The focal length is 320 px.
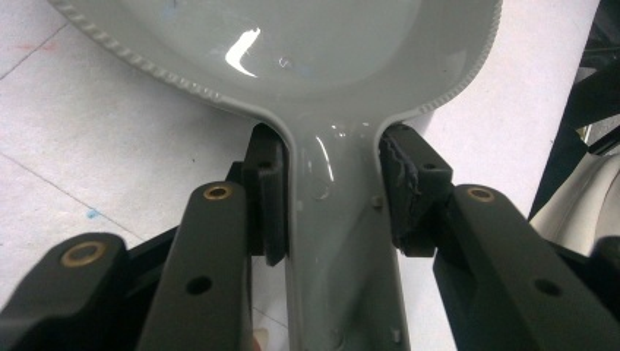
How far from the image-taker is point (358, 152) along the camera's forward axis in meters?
0.09

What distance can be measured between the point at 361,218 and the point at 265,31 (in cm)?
7.2

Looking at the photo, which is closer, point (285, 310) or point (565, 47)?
point (285, 310)

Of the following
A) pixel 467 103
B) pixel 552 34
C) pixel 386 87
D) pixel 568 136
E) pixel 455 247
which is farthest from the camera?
pixel 568 136

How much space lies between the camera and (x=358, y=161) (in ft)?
0.30

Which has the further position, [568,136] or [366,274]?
[568,136]

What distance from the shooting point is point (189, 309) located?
47 mm

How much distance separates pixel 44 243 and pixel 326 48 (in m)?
0.11

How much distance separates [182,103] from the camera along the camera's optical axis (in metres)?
0.11

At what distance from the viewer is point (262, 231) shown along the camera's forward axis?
0.255 ft

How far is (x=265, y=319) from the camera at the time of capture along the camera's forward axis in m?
0.10

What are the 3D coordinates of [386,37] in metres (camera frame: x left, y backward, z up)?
(-0.032, -0.127, 0.056)

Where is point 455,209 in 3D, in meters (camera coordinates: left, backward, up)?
(-0.034, -0.073, -0.008)

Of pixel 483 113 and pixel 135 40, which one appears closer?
pixel 135 40

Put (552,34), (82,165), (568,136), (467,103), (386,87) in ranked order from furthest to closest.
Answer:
(568,136)
(552,34)
(467,103)
(386,87)
(82,165)

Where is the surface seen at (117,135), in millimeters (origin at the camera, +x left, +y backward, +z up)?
(60, -99, 12)

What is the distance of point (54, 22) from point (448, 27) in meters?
0.14

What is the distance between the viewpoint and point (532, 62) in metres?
0.17

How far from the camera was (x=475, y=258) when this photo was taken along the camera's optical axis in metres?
0.06

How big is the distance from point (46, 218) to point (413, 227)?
0.10m

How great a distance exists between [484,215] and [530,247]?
0.01m

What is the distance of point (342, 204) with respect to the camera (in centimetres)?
8.6

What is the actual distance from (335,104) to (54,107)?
86mm
